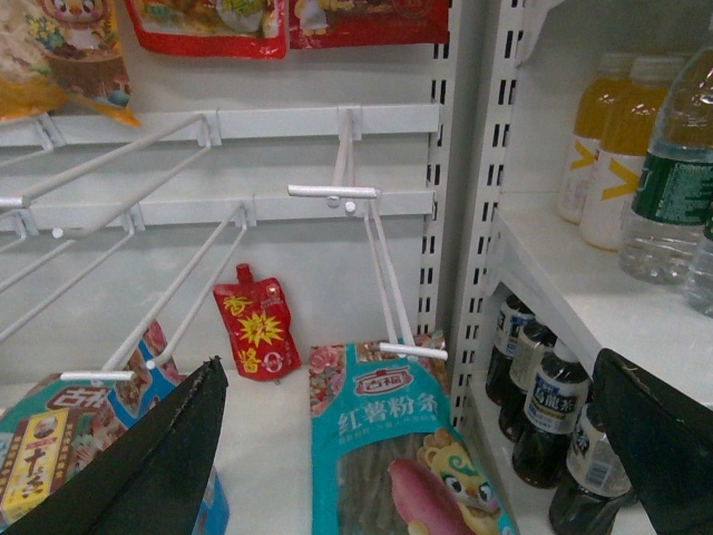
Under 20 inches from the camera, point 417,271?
no

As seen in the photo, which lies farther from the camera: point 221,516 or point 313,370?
point 313,370

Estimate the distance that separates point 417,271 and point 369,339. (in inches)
5.3

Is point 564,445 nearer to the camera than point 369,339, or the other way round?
point 564,445

